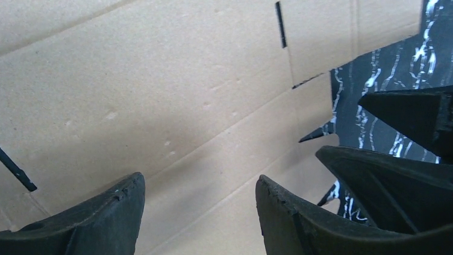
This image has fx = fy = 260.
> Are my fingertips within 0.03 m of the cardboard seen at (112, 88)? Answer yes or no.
No
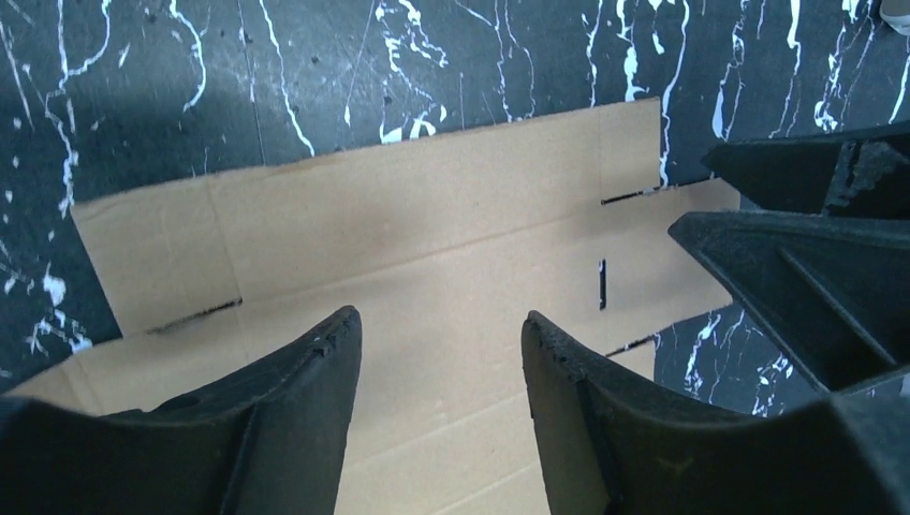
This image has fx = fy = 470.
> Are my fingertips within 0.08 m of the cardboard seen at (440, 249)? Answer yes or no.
Yes
